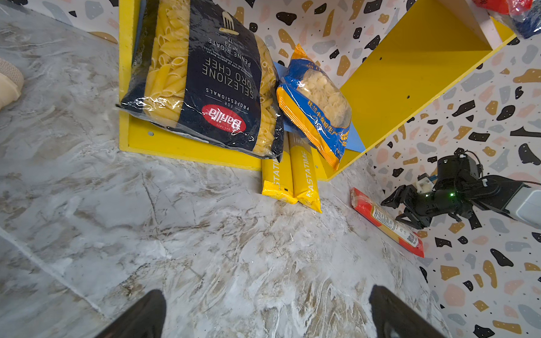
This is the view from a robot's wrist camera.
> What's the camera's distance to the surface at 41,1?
Around 415 mm.
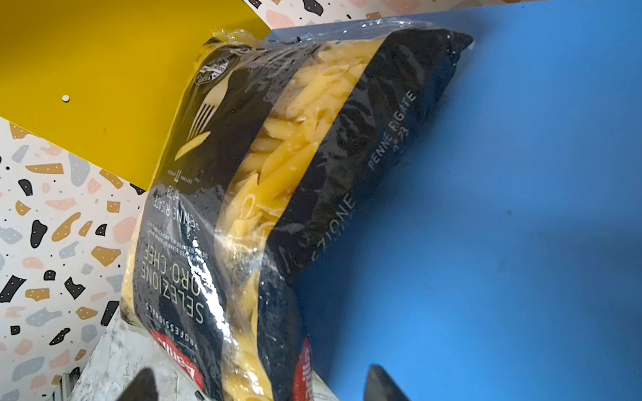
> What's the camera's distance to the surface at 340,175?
Around 154 mm.
